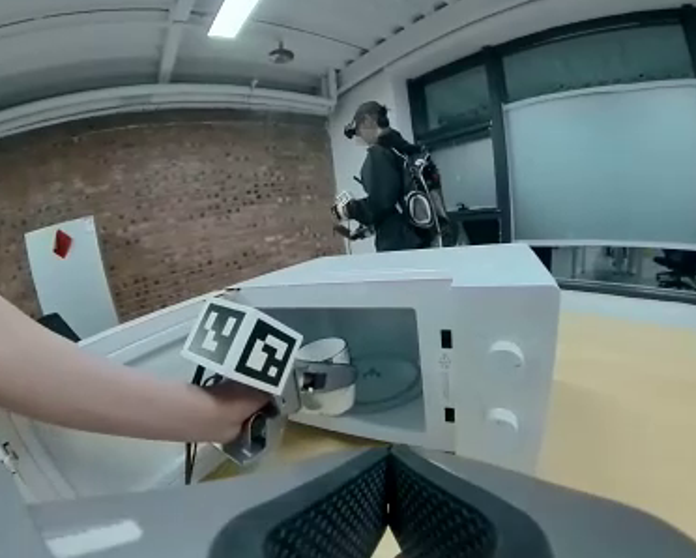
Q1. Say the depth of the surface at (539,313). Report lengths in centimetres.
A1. The estimated depth of the surface at (539,313) from the camera is 20.4 centimetres.

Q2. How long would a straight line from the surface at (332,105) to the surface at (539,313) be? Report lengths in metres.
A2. The straight-line distance between the surface at (332,105) and the surface at (539,313) is 3.456 metres.

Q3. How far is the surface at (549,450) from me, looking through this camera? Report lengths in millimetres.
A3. The surface at (549,450) appears at a camera distance of 280 millimetres.

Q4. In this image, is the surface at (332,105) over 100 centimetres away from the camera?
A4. Yes

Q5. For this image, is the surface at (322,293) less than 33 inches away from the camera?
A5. Yes

